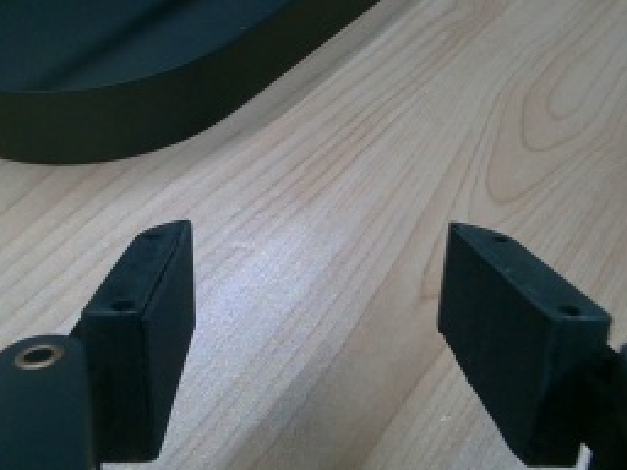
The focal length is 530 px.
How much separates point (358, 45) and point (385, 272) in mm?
112

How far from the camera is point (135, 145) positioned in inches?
6.87

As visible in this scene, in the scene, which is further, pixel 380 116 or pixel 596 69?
pixel 596 69

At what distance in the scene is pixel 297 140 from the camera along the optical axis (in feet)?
0.615

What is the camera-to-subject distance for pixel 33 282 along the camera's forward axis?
14.6cm

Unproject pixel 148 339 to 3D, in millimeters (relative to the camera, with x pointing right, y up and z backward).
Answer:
(-23, -14, -71)

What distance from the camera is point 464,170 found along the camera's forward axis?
0.183 meters

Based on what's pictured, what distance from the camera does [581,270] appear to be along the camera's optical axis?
162mm

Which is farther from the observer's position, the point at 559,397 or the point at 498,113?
the point at 498,113

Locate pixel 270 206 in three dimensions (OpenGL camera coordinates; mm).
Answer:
(-14, 9, -169)

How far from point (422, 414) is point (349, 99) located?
0.389 feet

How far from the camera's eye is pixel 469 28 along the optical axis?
23.5 centimetres

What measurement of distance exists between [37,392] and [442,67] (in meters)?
0.198

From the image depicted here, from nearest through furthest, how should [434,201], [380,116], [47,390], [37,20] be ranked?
[47,390] < [434,201] < [380,116] < [37,20]

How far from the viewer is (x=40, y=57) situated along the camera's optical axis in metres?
0.204

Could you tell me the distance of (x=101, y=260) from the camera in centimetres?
15.2

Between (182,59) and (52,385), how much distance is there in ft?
0.572

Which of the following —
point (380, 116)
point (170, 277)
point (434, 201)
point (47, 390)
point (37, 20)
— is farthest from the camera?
point (37, 20)

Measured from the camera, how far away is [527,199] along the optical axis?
0.582 feet

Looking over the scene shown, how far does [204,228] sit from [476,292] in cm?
9.5

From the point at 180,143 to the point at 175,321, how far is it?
0.365 ft

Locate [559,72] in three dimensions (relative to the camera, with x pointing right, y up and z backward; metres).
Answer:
(0.097, 0.065, -0.219)

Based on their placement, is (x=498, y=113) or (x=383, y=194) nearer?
(x=383, y=194)
